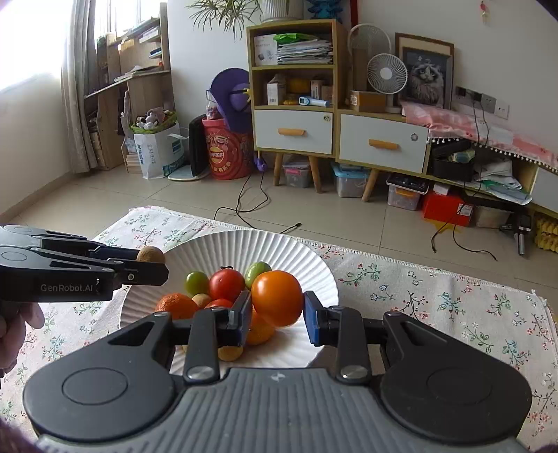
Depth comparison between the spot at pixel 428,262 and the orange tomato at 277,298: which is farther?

the spot at pixel 428,262

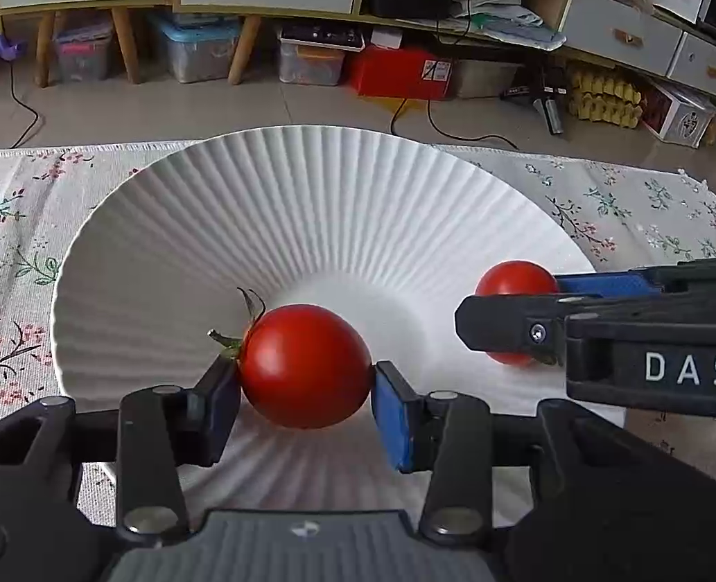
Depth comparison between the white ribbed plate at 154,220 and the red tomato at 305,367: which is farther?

the white ribbed plate

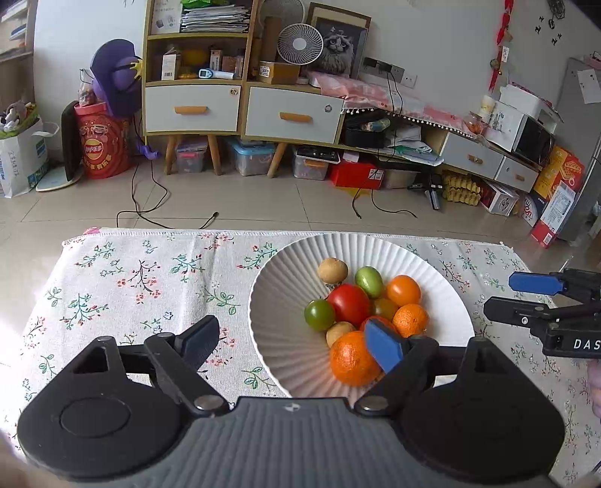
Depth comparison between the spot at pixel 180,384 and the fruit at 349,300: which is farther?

the fruit at 349,300

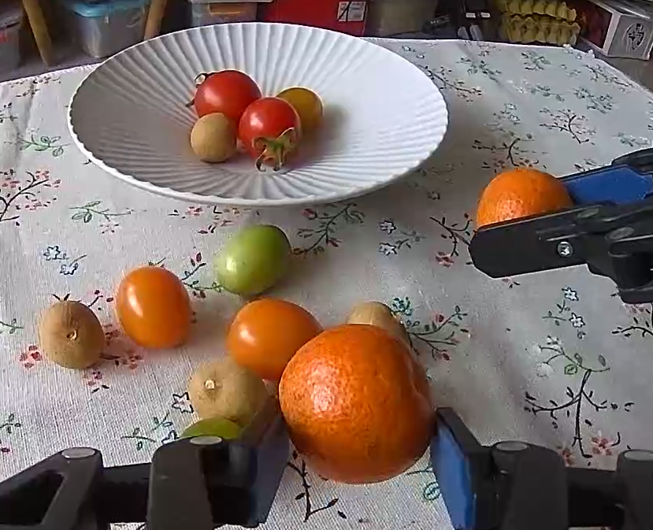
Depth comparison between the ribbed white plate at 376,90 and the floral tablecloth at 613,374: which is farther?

the ribbed white plate

